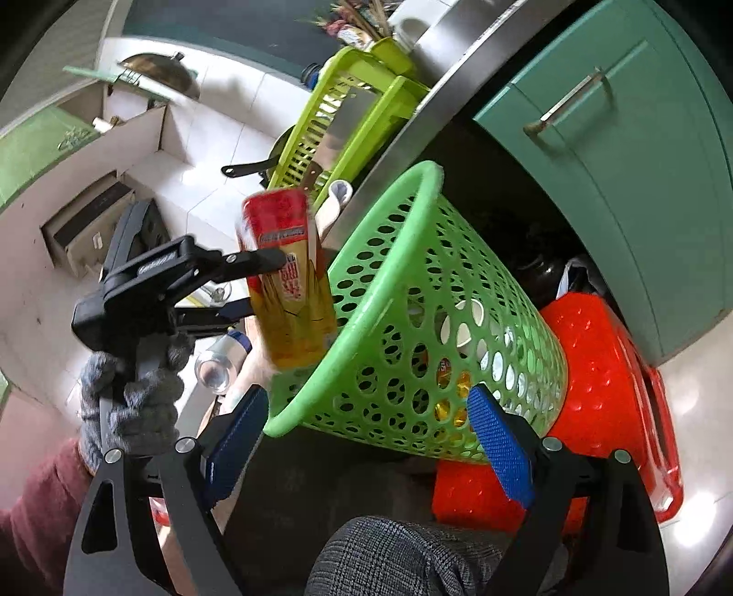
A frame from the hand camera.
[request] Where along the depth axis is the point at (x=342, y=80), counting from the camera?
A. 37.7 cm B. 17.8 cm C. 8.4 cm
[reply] A.
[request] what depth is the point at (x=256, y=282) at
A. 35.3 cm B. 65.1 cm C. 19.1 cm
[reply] C.
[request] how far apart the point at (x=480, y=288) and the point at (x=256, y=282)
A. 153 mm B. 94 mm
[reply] A.
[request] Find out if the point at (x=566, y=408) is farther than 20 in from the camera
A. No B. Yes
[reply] A.
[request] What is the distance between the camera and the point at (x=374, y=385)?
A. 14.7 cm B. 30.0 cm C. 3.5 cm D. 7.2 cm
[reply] A.
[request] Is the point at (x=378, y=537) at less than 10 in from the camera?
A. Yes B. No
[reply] A.
